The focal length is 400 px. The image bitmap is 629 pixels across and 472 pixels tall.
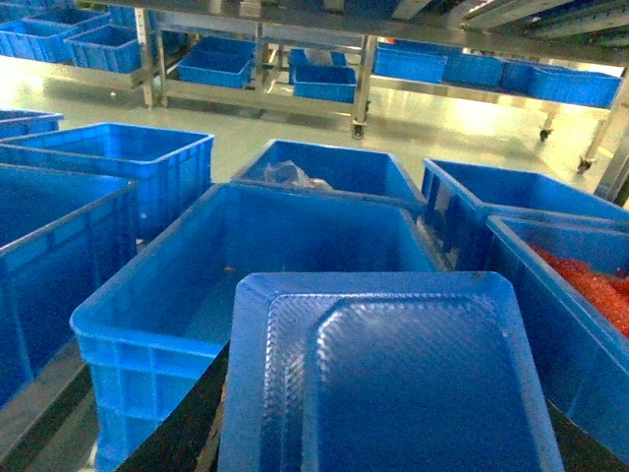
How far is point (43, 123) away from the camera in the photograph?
1034 mm

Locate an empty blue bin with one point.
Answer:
(148, 324)

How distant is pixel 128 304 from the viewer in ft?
1.156

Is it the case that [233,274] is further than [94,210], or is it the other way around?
[233,274]

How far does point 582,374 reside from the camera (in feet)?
1.272

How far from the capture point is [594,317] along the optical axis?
1.230 ft

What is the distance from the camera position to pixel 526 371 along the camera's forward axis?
62 millimetres

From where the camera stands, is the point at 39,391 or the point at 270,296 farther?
the point at 39,391

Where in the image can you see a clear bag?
[285,174]

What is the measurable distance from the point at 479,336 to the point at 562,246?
2.392ft

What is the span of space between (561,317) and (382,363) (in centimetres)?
45.4

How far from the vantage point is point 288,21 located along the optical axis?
89.8 cm

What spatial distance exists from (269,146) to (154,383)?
807 mm

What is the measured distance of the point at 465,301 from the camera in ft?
0.213

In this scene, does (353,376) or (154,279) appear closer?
(353,376)

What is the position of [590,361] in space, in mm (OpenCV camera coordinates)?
(255, 110, 378)

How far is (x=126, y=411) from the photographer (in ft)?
1.007

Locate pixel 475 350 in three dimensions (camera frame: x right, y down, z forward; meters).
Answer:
(0.024, 0.016, 0.063)
